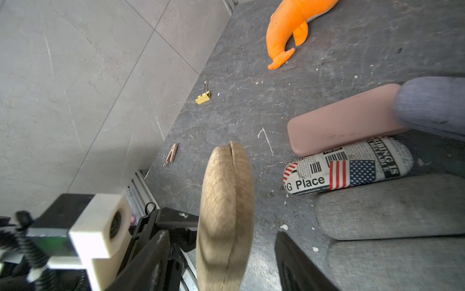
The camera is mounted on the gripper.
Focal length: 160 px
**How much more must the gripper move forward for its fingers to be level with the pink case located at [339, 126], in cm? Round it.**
Looks like 18 centimetres.

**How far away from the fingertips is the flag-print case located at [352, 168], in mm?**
approx 225 millimetres

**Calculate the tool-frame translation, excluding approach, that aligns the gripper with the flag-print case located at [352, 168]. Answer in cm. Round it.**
Move 18 centimetres to the right and 4 centimetres down.

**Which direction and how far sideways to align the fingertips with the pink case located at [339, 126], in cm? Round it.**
Close to 18 centimetres to the right.

